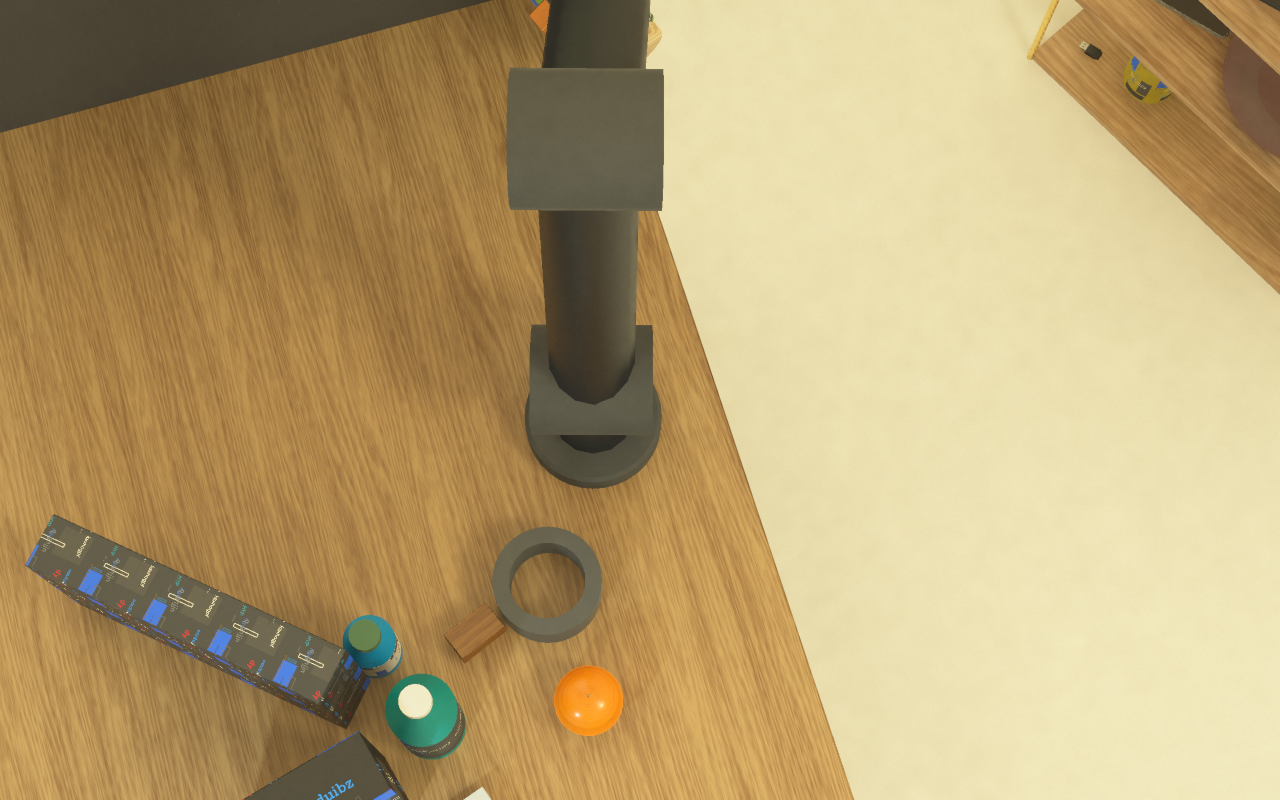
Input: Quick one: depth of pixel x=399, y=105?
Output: 2.14 m
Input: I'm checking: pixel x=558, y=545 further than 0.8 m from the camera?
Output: Yes
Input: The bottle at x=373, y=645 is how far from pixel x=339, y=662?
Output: 0.09 m
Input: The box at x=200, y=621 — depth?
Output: 1.78 m
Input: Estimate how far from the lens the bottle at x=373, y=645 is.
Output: 1.86 m
